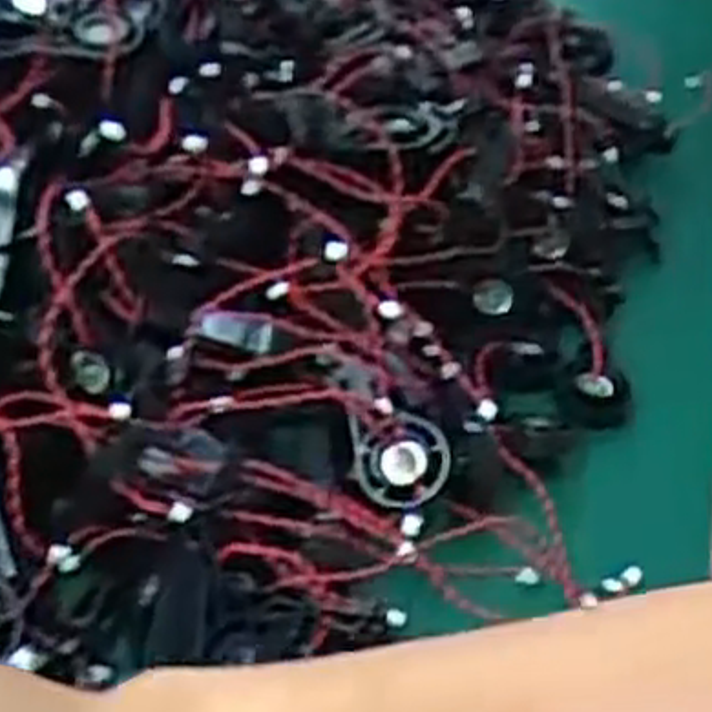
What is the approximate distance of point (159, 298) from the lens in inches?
16.80

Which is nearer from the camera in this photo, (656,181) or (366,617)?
(366,617)

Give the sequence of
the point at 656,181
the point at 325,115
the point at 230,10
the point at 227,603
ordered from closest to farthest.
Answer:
the point at 227,603 → the point at 325,115 → the point at 230,10 → the point at 656,181

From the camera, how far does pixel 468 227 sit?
0.496 metres

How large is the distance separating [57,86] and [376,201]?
0.394 feet

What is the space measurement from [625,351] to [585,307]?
0.036 m

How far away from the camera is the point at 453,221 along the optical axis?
489 mm

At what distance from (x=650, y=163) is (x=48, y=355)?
34.6cm

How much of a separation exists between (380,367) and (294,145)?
8.5 cm

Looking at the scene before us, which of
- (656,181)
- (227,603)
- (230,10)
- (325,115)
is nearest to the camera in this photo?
(227,603)

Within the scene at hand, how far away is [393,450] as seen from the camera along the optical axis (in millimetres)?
427

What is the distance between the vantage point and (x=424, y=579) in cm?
40.1

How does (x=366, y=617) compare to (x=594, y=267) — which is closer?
(x=366, y=617)

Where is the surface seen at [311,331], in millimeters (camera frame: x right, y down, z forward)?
(-14, -8, 418)

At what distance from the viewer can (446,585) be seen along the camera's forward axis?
0.411m

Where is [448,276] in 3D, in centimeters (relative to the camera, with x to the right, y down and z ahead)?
(3.5, -3.0, 49.3)

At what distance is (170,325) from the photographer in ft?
1.412

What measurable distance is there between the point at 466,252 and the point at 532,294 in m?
0.035

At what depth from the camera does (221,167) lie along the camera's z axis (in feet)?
1.440

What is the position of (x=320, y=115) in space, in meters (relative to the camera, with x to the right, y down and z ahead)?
(-0.013, -0.085, 0.457)

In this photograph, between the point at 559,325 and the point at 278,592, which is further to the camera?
the point at 559,325

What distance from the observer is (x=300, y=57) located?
49.4 cm

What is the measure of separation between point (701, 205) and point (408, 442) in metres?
0.255
